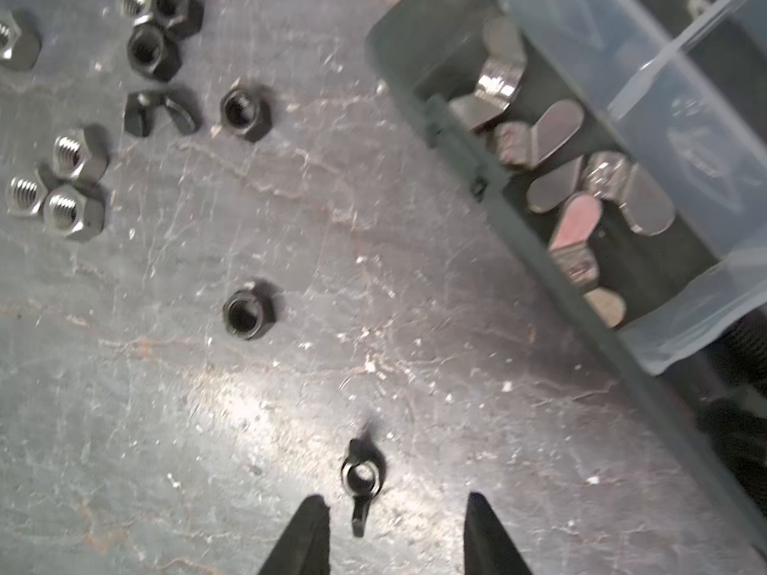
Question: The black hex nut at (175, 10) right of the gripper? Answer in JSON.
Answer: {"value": false}

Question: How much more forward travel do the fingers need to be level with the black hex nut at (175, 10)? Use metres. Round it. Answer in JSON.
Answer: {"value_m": 0.18}

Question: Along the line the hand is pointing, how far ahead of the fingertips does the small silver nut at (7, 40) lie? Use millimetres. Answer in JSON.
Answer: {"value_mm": 190}

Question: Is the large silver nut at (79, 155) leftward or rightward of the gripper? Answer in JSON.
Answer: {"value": "left"}

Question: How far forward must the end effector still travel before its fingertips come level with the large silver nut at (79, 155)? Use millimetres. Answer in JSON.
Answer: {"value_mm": 157}

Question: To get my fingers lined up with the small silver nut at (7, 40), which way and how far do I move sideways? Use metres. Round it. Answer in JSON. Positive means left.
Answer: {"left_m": 0.21}

